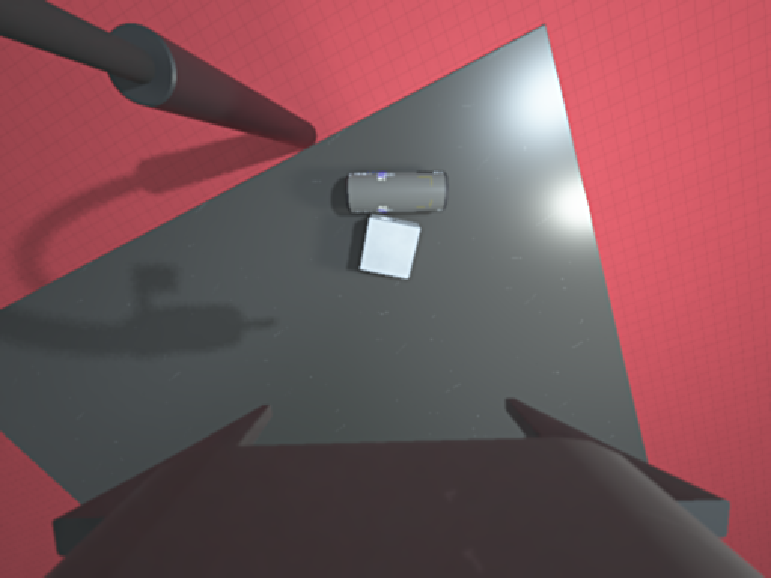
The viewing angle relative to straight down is 20 degrees.
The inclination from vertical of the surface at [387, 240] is 90 degrees.
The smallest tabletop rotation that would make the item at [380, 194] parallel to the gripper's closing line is 0 degrees.
